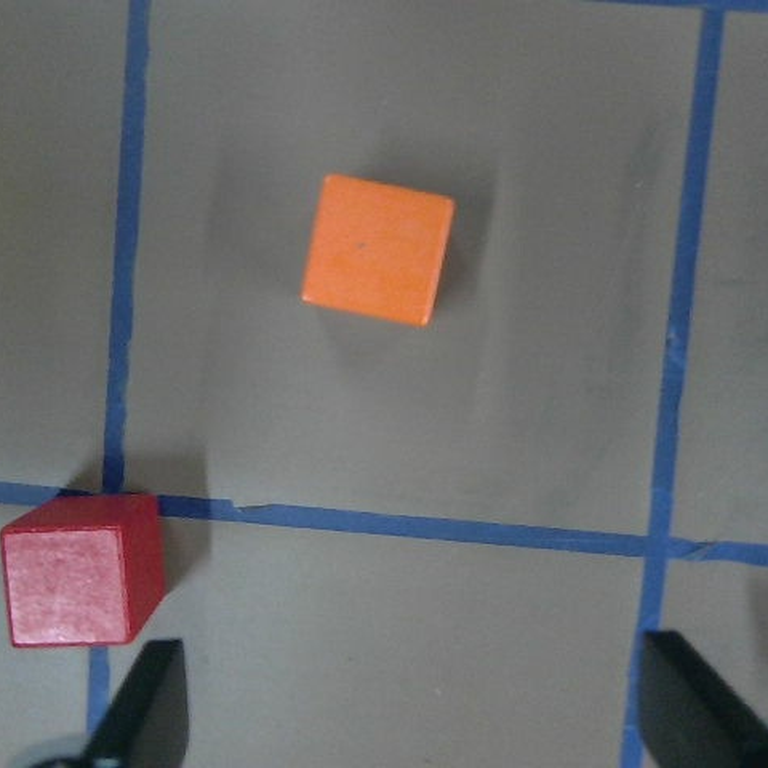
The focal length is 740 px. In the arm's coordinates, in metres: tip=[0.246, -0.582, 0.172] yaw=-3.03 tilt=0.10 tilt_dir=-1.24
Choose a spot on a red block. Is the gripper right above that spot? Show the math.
Red block: at (84, 559)
Where the gripper would land: (388, 506)
Offset right in the image ≈ -0.120 m
Offset up in the image ≈ -0.010 m
Image right, in the arm's axes = (cos(yaw), sin(yaw)) = (cos(-3.03), sin(-3.03)) = (-0.994, -0.111)
Image up, in the arm's axes = (-sin(yaw), cos(yaw)) = (0.111, -0.994)
Move = offset right · image right + offset up · image up = -0.120 · (-0.994, -0.111) + (-0.010) · (0.111, -0.994) = (0.118, 0.023) m
Target = tip + move = (0.246, -0.582) + (0.118, 0.023) = (0.364, -0.559) m
Distance to move = √(0.118² + 0.023²) = 0.120 m
Lined up (within 0.02 m)? 0.120 ≥ 0.02, so no
